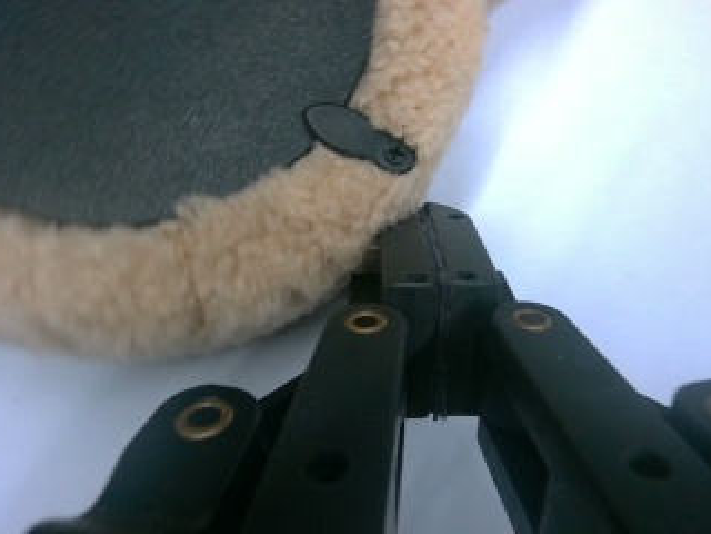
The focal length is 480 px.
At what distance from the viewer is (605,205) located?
0.127 meters

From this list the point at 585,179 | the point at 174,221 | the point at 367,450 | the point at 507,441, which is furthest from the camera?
the point at 585,179

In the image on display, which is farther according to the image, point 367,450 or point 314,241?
point 314,241

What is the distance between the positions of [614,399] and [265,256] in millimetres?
66

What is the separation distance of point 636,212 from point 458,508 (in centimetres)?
9.1

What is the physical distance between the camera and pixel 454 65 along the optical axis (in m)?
0.102

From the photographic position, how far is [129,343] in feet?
0.311

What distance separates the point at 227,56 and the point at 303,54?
0.055ft

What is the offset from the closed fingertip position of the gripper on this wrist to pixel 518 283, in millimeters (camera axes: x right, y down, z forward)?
(30, 9, 16)

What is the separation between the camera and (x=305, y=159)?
0.102 metres

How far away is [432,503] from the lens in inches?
4.37

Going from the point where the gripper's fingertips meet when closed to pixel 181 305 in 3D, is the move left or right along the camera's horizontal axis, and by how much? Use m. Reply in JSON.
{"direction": "left", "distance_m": 0.045}

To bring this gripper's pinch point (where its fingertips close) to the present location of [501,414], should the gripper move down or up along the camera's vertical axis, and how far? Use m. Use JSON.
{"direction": "down", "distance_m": 0.029}

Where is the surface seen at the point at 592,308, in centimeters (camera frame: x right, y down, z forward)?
(6.2, 1.1, 12.2)

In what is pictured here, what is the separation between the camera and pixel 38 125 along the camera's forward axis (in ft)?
0.335

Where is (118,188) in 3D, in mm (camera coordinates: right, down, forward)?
(-48, -16, 101)

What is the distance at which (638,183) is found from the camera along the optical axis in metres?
0.129

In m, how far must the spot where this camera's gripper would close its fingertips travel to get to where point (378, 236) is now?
0.009

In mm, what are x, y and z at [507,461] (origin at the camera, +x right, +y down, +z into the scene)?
(24, 31, 75)

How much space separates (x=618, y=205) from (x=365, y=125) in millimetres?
76

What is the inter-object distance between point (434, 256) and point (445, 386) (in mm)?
25

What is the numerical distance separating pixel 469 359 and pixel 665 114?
0.102 metres

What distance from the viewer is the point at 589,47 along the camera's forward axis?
134 mm

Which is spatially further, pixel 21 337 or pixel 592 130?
pixel 592 130

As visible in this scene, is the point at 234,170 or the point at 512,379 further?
the point at 234,170

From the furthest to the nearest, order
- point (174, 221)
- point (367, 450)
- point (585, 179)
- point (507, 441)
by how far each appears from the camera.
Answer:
point (585, 179)
point (174, 221)
point (507, 441)
point (367, 450)

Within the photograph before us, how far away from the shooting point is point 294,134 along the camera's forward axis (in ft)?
0.346
